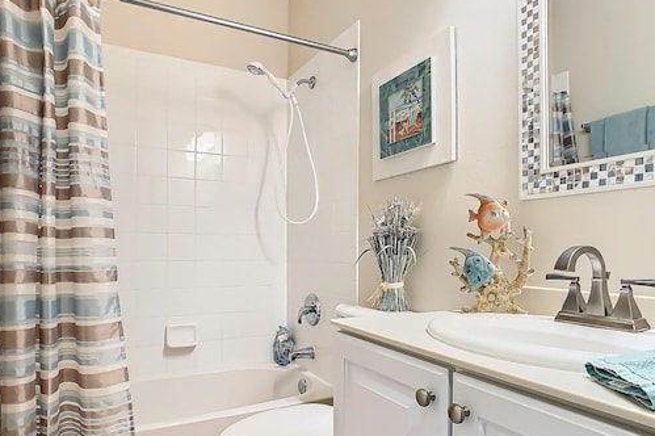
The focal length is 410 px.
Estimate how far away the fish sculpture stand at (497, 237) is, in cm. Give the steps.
Opposite edges: (491, 197), (491, 312)
Actual size ≈ 28.9 cm
Apparent size = 312 - 197 = 115 px
Depth = focal length * actual size / apparent size = 410 * 28.9 / 115 = 103.0 cm
